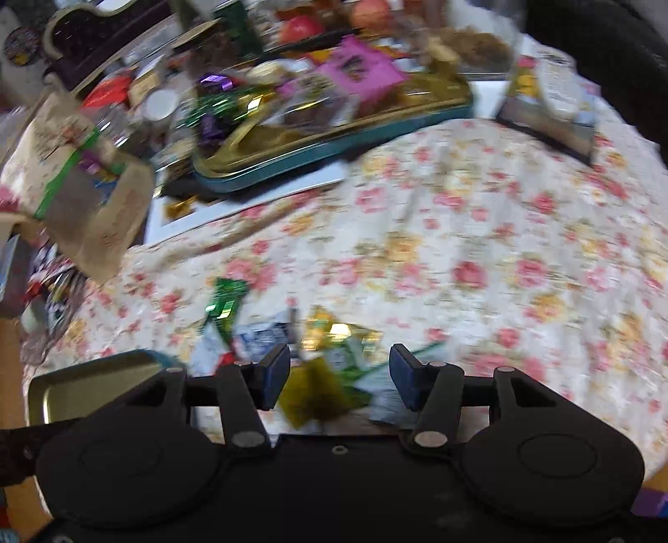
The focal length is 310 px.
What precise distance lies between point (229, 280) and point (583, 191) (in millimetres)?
341

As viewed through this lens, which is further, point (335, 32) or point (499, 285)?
point (335, 32)

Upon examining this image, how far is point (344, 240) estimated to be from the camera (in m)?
0.26

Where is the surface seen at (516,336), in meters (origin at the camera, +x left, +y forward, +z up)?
(-0.128, 0.200, -0.045)

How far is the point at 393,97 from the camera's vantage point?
0.27 meters

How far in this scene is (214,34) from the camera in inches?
12.06

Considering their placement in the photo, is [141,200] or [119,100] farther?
[119,100]

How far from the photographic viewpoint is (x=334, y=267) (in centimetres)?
25.0

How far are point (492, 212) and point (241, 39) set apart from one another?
0.43m

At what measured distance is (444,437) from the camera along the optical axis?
5.7cm

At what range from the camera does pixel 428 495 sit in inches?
1.66

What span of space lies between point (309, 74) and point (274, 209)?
0.14m

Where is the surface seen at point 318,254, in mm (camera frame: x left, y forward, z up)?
(19, 259, 17)

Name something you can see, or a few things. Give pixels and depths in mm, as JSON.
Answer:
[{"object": "yellow packet", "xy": [311, 393], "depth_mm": 198}]

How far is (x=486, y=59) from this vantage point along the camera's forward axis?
297 millimetres

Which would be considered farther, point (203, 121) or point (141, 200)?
point (141, 200)

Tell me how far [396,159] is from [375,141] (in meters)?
0.03

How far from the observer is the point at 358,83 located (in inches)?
9.84
